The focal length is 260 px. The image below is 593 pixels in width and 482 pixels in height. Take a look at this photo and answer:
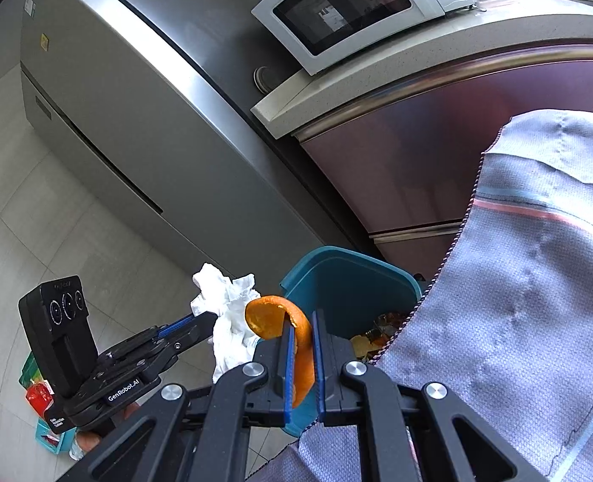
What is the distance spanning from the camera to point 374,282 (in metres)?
0.29

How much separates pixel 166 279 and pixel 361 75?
1274mm

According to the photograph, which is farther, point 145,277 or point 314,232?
point 145,277

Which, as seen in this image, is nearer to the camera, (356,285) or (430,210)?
(356,285)

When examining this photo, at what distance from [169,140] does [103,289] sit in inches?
36.55

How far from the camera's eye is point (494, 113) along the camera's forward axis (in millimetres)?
284

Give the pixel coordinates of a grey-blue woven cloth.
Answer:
(533, 322)

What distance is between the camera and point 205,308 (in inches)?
7.97

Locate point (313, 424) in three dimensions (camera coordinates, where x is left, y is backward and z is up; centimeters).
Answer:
(-1.0, -13.5, -11.6)

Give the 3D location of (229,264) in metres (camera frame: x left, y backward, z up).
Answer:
(0.250, -0.948, -0.086)

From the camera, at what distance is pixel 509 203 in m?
0.13

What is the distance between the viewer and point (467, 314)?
12.0 centimetres

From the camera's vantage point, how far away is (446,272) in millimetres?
145

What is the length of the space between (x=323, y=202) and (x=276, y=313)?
52.7 cm

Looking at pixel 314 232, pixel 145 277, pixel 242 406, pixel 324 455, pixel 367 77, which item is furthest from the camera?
pixel 145 277

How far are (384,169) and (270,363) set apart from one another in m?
0.48

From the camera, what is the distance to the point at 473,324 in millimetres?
113

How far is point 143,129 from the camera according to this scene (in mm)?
502
